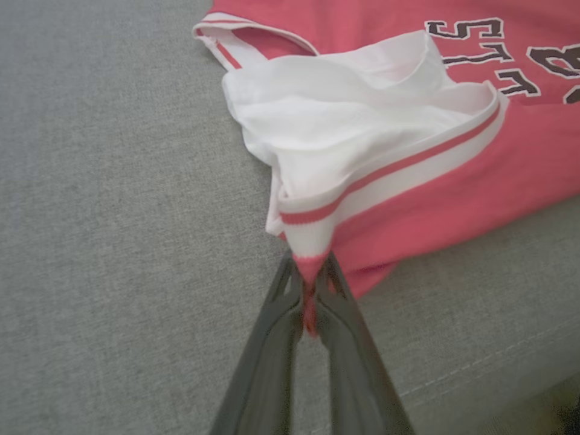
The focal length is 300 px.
- Measured from the camera, is the bunched white sleeve at pixel column 357, row 114 farther than the spot at pixel column 480, row 74?
- no
- Measured from the camera, is the spot at pixel column 25, row 98 farther than the spot at pixel column 458, row 331?
- yes
- Measured from the camera, is the spot at pixel column 38, row 375 farther than the spot at pixel column 148, row 175?
- no
- Camera distance of the spot at pixel column 162, row 251, in inches? Tell me briefly.
- 5.0 inches or so.
- i need the depth for the spot at pixel column 229, row 267
(Unit: inches) Tell me briefly.
- Approximately 5.0 inches.
